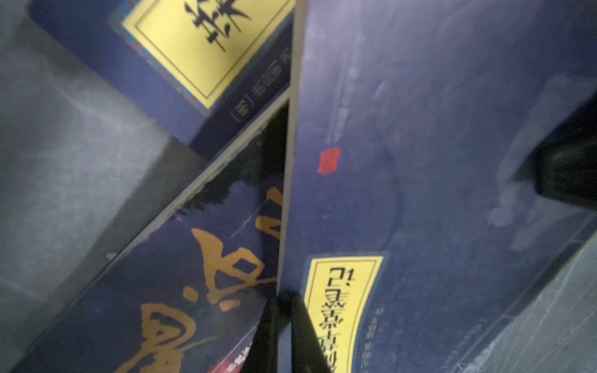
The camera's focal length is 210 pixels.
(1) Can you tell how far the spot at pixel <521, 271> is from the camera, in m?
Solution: 0.10
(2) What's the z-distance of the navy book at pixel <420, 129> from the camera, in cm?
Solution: 6
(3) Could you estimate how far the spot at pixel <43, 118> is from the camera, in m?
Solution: 0.07
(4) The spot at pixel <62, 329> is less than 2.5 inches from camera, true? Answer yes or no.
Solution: no
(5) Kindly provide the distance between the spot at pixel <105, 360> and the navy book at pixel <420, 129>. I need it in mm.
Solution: 150
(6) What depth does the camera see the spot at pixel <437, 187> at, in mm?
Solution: 69
